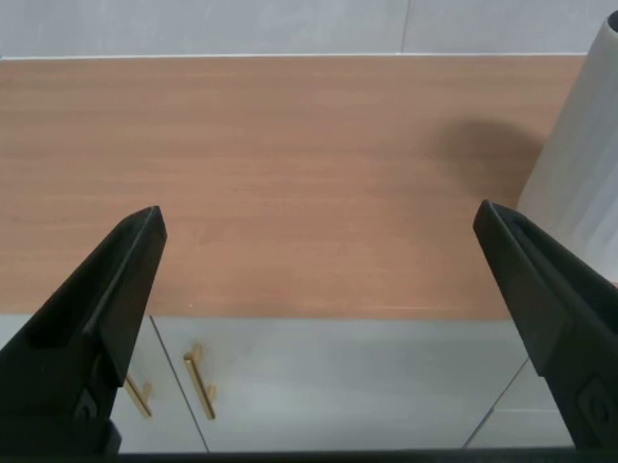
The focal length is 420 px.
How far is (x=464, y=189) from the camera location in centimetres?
49.7

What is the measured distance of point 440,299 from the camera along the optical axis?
380mm

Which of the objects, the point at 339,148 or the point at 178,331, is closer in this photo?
the point at 178,331

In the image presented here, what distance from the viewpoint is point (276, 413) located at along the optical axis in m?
0.545

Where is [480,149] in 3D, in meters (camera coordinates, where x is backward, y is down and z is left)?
(-0.560, -0.108, -0.225)

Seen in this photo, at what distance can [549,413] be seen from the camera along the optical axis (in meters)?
0.566

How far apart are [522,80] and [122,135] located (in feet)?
2.144

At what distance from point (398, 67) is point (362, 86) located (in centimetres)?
10.8

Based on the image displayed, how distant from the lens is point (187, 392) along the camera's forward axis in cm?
48.9

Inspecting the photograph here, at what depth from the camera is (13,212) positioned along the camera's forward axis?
1.497ft

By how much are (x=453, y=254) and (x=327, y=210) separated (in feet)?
0.457

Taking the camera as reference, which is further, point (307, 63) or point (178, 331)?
point (307, 63)

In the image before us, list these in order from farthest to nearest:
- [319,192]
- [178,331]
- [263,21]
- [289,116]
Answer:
[263,21] > [289,116] > [319,192] > [178,331]

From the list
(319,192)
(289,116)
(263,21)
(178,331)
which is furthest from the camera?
(263,21)

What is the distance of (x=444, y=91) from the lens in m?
0.689

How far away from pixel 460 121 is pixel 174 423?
59.6 centimetres

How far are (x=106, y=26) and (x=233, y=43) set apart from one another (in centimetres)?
23.3

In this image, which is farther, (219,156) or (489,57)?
(489,57)

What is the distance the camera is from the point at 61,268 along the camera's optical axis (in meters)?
0.397

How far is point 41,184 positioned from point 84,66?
1.217ft

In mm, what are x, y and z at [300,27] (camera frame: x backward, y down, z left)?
(-759, -370, 17)

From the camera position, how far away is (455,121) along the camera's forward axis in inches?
24.18

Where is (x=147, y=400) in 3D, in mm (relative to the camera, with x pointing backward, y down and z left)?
(-510, 213, 203)
